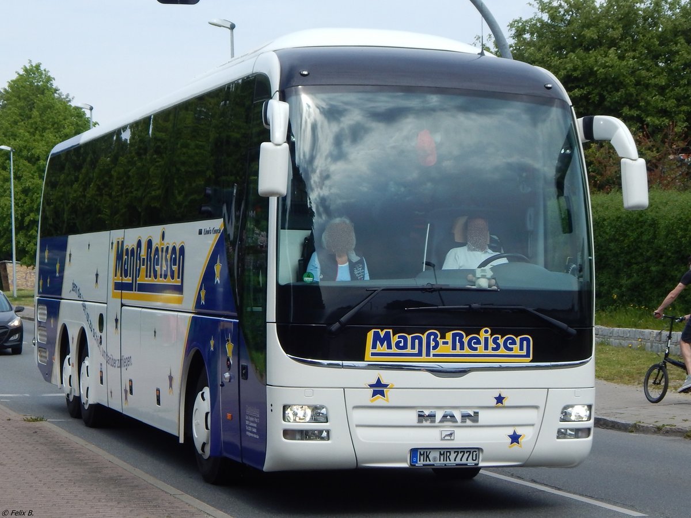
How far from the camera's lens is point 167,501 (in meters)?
8.00

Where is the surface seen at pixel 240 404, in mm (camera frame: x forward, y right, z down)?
(8453, -760, 1056)

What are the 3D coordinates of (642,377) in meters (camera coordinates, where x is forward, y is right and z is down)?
(18.67, 4.75, 1.89)

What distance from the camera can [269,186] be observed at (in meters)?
7.51

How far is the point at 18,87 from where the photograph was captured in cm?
6819

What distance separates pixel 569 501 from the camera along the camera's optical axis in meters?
8.87

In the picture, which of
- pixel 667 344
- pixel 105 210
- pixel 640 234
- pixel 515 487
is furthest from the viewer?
pixel 640 234

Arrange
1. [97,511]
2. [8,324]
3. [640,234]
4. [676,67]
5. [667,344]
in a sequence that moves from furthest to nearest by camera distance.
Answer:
[676,67] > [8,324] > [640,234] > [667,344] > [97,511]

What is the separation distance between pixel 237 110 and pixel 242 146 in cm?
41

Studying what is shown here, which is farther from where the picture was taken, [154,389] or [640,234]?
[640,234]

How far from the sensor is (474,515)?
826 centimetres

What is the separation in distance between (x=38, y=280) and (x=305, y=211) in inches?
393

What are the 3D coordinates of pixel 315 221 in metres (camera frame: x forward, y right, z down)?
(7.93, -0.21, -0.26)

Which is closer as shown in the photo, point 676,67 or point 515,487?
point 515,487

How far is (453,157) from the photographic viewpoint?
26.8ft

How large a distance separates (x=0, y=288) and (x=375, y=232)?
228 feet

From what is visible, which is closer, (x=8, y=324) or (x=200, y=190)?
(x=200, y=190)

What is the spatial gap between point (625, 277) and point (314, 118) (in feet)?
53.4

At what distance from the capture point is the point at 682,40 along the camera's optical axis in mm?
44062

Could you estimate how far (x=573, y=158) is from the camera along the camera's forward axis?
8477mm

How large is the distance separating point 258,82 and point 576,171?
2.41m

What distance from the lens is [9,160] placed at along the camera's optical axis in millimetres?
65250

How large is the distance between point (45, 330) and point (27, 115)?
5430 cm
